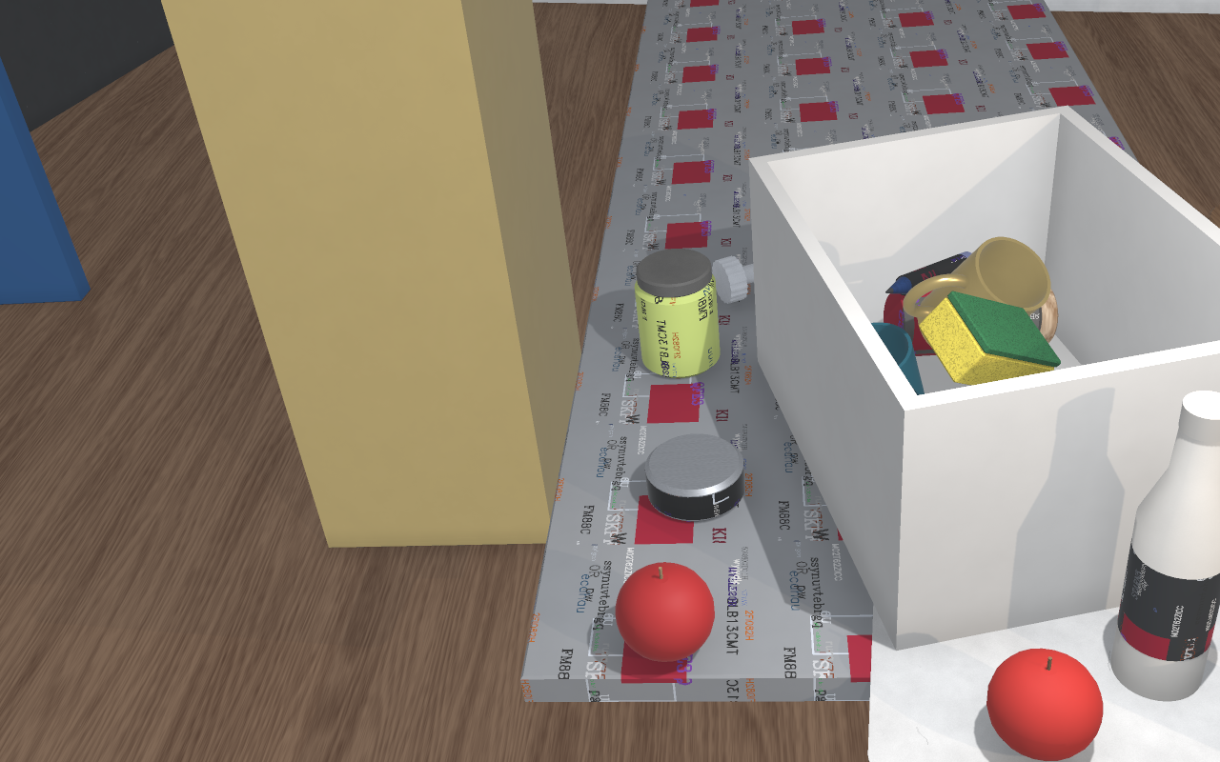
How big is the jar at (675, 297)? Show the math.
Physical size ~ 12.6 cm
Edges: (672, 248), (681, 378)
Size in pixels = sqrt((681 - 672)**2 + (378 - 248)**2) = 130 px
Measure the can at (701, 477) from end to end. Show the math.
Physical size ~ 8.3 cm
Edges: (645, 477), (743, 477)
Size in pixels = 743 - 645 = 98 px
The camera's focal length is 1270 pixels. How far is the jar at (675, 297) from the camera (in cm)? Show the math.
Depth = focal length * physical size / size in pixels = 1270 * 12.6 / 130 = 123.1 cm
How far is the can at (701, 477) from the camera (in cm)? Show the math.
Depth = focal length * physical size / size in pixels = 1270 * 8.3 / 98 = 107.6 cm
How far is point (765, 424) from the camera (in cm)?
118.0
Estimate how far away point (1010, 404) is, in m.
0.82
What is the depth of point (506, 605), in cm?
218.5
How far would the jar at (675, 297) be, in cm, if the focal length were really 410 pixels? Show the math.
Depth = focal length * physical size / size in pixels = 410 * 12.6 / 130 = 39.7 cm
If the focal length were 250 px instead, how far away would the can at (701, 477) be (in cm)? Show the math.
Depth = focal length * physical size / size in pixels = 250 * 8.3 / 98 = 21.2 cm
